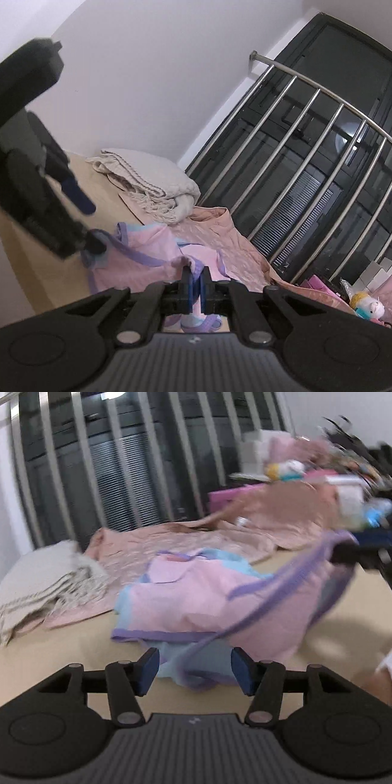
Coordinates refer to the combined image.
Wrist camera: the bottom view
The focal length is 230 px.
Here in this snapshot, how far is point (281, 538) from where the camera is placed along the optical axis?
498mm

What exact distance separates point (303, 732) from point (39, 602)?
1.587 feet

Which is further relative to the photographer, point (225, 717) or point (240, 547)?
point (240, 547)

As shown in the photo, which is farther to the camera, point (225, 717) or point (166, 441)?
point (166, 441)

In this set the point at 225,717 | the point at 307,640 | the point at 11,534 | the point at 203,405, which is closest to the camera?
the point at 225,717

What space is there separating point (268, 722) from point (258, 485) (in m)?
0.79

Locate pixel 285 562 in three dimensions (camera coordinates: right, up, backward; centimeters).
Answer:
(16.6, 4.8, -39.3)

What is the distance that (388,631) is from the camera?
17.2cm

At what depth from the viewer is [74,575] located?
414mm

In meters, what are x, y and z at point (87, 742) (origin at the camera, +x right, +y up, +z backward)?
(-0.029, -0.041, -0.045)

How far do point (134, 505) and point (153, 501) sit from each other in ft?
0.32

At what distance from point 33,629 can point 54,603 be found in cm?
7.6

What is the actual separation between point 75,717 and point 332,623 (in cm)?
24.9

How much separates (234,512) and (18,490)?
870 millimetres

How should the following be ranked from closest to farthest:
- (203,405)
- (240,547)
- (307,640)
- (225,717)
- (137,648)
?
(225,717)
(307,640)
(137,648)
(240,547)
(203,405)

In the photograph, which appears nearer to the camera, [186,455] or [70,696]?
[70,696]

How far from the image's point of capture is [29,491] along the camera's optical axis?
639mm

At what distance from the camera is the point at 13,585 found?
0.39 m

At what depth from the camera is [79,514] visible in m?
0.76

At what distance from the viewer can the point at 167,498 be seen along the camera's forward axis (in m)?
0.84

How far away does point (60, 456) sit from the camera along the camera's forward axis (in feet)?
2.13

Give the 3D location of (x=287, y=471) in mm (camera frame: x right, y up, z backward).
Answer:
(261, 336, -542)

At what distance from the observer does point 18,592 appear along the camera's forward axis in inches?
14.64
